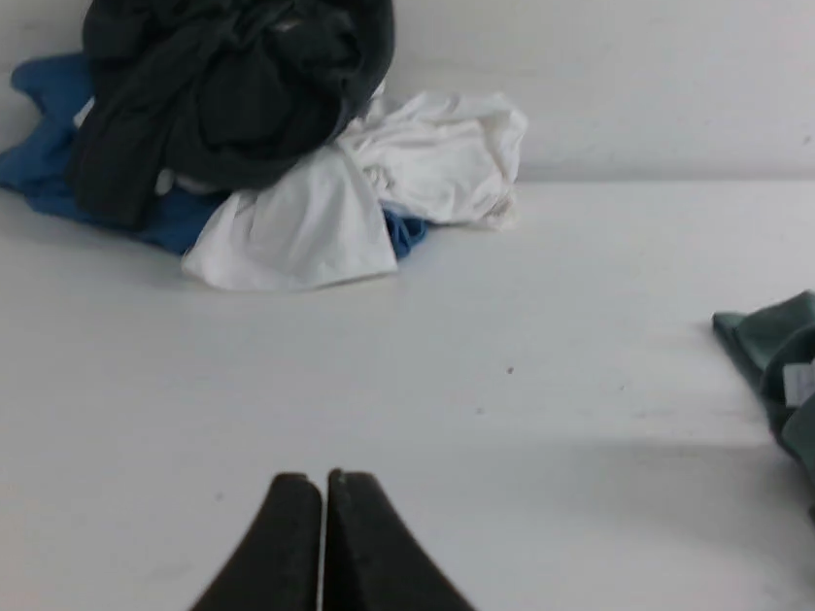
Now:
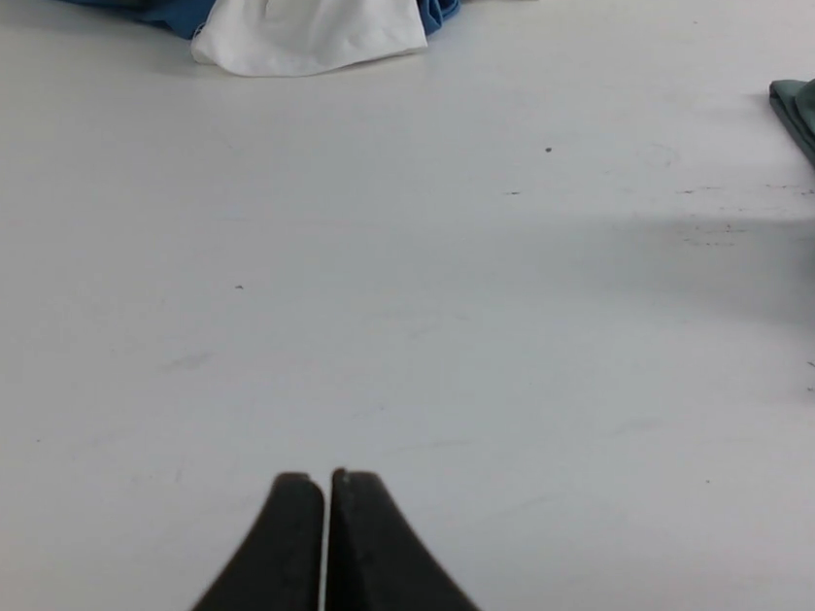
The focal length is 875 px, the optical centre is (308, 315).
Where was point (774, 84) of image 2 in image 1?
[716, 316]
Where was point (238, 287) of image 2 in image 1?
[220, 499]
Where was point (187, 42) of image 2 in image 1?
[178, 259]
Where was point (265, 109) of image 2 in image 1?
[249, 324]
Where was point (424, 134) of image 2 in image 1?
[396, 352]
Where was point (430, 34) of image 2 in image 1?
[400, 258]
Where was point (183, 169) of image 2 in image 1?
[170, 380]
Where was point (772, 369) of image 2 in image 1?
[730, 594]
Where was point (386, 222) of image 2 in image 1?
[362, 438]
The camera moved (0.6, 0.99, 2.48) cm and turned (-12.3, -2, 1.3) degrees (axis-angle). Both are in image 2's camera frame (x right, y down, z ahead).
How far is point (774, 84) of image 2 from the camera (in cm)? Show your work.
In image 1: (716, 316)
Lens distortion: small
Corrected for the turn = (716, 316) rotated by (12.3, 2, -1.3) degrees = (762, 113)
Shift in y = 113 - 84 = 29 px
Pixels from centre = 113 - 315 = -202 px
Depth = (focal length * move down - pixels from centre * move ahead) / shift = (875 * 0.99 - (-202) * 2.48) / 29 = (866.25 - (-500.96)) / 29 = 1367.21 / 29 = 47.1 cm
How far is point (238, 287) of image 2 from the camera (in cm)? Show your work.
In image 1: (220, 499)
Lens distortion: small
Corrected for the turn = (220, 499) rotated by (12.3, 2, -1.3) degrees = (254, 310)
Shift in y = 310 - 287 = 23 px
Pixels from centre = 310 - 315 = -5 px
Depth = (focal length * move down - pixels from centre * move ahead) / shift = (875 * 0.99 - (-5) * 2.48) / 23 = (866.25 - (-12.4)) / 23 = 878.65 / 23 = 38.2 cm
